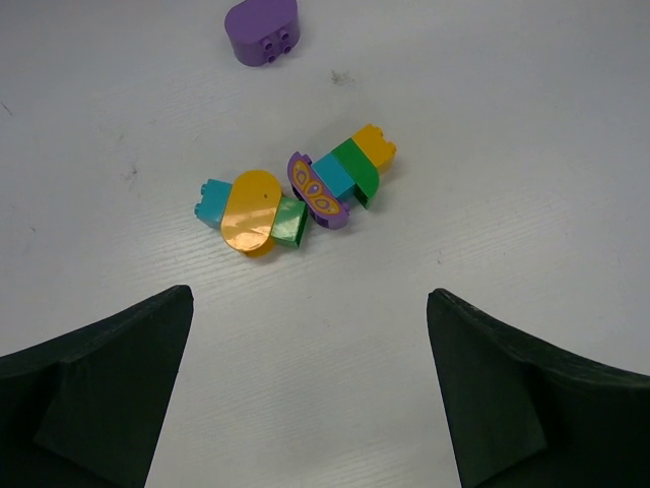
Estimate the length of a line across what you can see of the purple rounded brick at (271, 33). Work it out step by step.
Actual size ≈ 6.0 cm
Opposite edges: (228, 33), (300, 33)
Apparent size = 300 - 228 = 72 px
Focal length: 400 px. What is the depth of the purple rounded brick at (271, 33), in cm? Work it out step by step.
Depth = focal length · actual size / apparent size = 400 · 6.0 / 72 = 33.3 cm
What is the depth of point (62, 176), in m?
0.334
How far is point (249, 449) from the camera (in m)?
0.296
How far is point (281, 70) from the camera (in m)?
0.345
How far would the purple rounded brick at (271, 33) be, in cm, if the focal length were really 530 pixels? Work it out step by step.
Depth = focal length · actual size / apparent size = 530 · 6.0 / 72 = 44.2 cm
